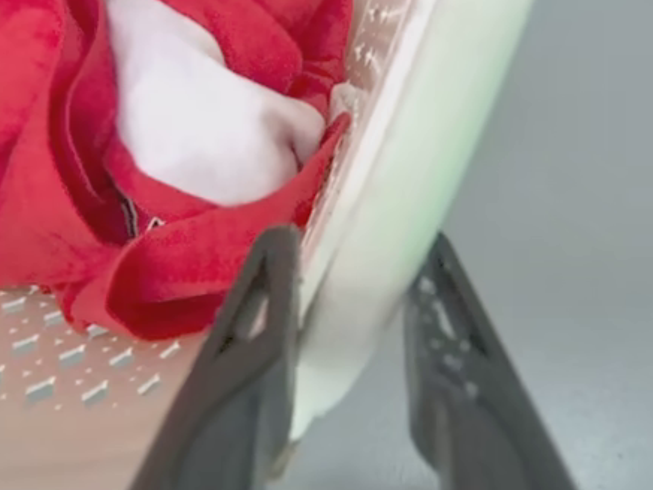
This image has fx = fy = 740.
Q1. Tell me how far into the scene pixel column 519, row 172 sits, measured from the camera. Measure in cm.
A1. 31.3 cm

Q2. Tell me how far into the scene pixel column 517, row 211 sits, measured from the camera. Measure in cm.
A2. 31.6 cm

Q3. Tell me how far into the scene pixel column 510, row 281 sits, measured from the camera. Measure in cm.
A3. 32.0 cm

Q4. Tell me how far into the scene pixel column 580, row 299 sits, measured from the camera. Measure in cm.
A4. 31.8 cm

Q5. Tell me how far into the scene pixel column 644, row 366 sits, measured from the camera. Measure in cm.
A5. 31.9 cm

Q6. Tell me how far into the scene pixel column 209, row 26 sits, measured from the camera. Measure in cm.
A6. 19.4 cm

